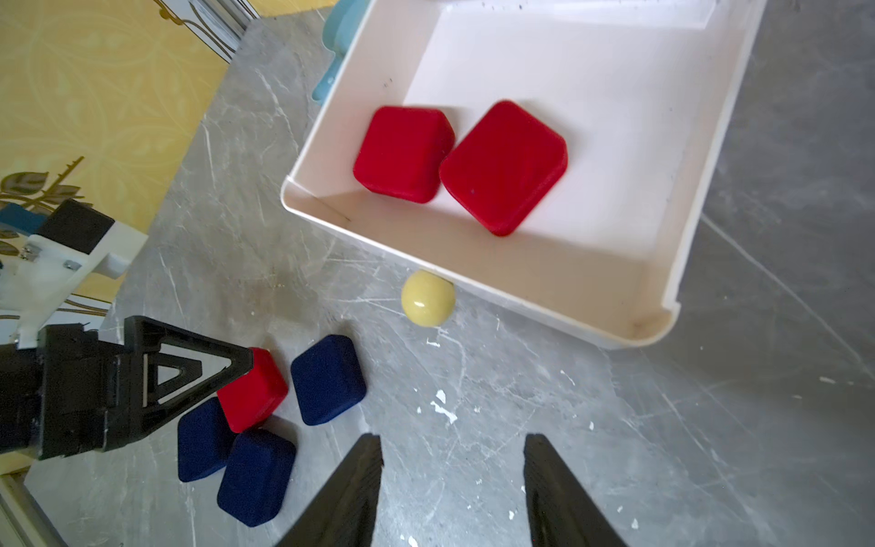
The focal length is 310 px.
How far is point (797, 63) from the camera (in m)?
0.223
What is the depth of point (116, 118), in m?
0.453
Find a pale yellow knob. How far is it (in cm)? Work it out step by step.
Location: (426, 293)
Endpoints: (402, 289), (452, 311)
Size in the image = sqrt((452 - 402)**2 + (311 - 289)**2) = 55 px
True size ~ 2.8 cm
Depth = focal length * true size / size in the image = 310 * 2.8 / 55 = 15.8 cm
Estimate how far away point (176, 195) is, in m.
0.459
